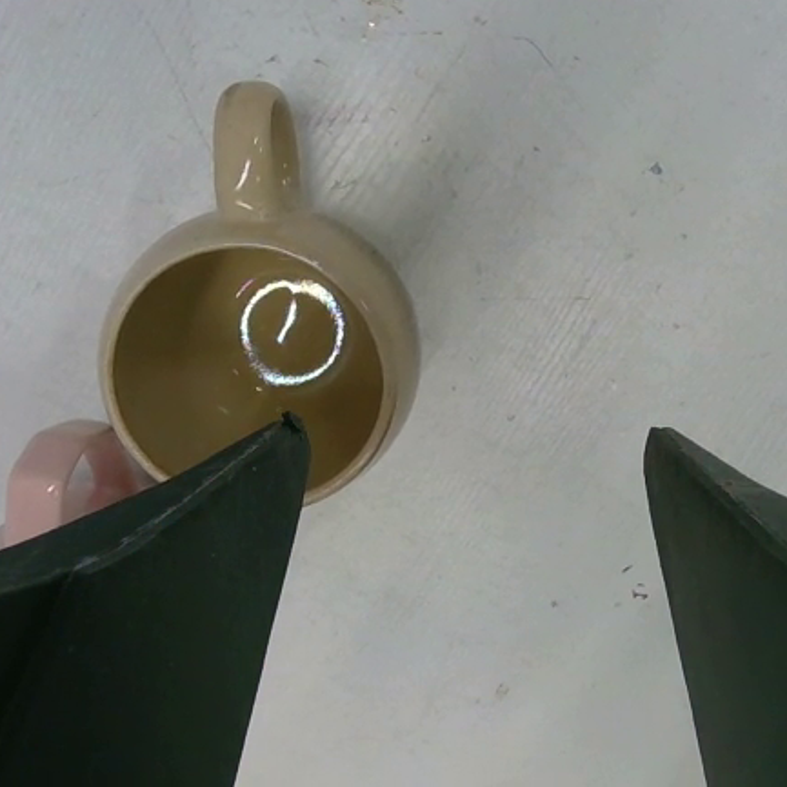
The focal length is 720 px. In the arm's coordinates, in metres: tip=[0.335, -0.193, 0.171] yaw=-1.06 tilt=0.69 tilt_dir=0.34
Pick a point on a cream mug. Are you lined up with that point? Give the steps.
Cream mug: pixel (259, 313)
Where the gripper would land, going straight down: (440, 321)
Gap right in the picture ≈ -0.074 m
Gap up in the picture ≈ 0.006 m
Picture right, in the arm's axes = (cos(yaw), sin(yaw)) = (cos(-1.06), sin(-1.06)) = (0.489, -0.872)
Picture up, in the arm's axes = (-sin(yaw), cos(yaw)) = (0.872, 0.489)
Move = gap right × picture right + gap up × picture up = -0.074 × (0.489, -0.872) + 0.006 × (0.872, 0.489) = (-0.031, 0.067) m
New position = tip + move = (0.335, -0.193) + (-0.031, 0.067) = (0.304, -0.126) m
Length of the move = √((-0.031)² + 0.067²) = 0.074 m
Lined up (within 0.02 m)? 0.074 ≥ 0.02, so no
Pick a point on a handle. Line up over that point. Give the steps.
Handle: pixel (255, 142)
Where the gripper would land, going straight down: (440, 321)
Gap right in the picture ≈ -0.057 m
Gap up in the picture ≈ 0.066 m
Picture right, in the arm's axes = (cos(yaw), sin(yaw)) = (cos(-1.06), sin(-1.06)) = (0.489, -0.872)
Picture up, in the arm's axes = (-sin(yaw), cos(yaw)) = (0.872, 0.489)
Move = gap right × picture right + gap up × picture up = -0.057 × (0.489, -0.872) + 0.066 × (0.872, 0.489) = (0.030, 0.082) m
New position = tip + move = (0.335, -0.193) + (0.030, 0.082) = (0.365, -0.111) m
Length of the move = √(0.030² + 0.082²) = 0.087 m
Lined up to begin with (within 0.02 m)? 0.087 ≥ 0.02, so no
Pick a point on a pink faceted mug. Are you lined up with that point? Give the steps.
Pink faceted mug: pixel (46, 495)
Where the gripper would land, going straight down: (440, 321)
Gap right in the picture ≈ -0.116 m
Gap up in the picture ≈ -0.030 m
Picture right, in the arm's axes = (cos(yaw), sin(yaw)) = (cos(-1.06), sin(-1.06)) = (0.489, -0.872)
Picture up, in the arm's axes = (-sin(yaw), cos(yaw)) = (0.872, 0.489)
Move = gap right × picture right + gap up × picture up = -0.116 × (0.489, -0.872) + (-0.030) × (0.872, 0.489) = (-0.083, 0.086) m
New position = tip + move = (0.335, -0.193) + (-0.083, 0.086) = (0.252, -0.107) m
Length of the move = √((-0.083)² + 0.086²) = 0.120 m
Lined up (within 0.02 m)? 0.120 ≥ 0.02, so no
